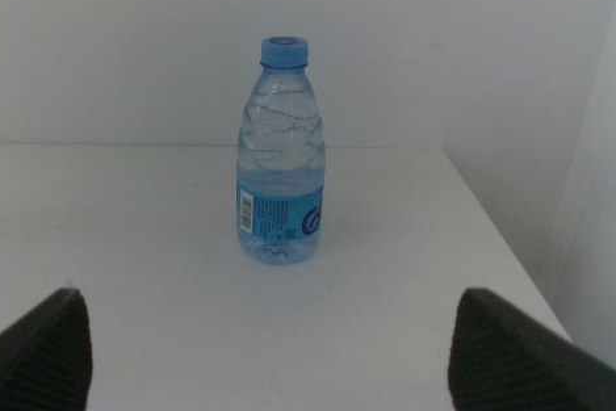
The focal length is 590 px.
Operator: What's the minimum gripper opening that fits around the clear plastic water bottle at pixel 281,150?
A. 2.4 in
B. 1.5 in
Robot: A. 2.4 in
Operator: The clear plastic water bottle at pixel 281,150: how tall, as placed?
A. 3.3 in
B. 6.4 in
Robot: B. 6.4 in
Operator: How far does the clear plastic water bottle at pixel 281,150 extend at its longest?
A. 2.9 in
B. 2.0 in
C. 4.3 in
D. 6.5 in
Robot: D. 6.5 in
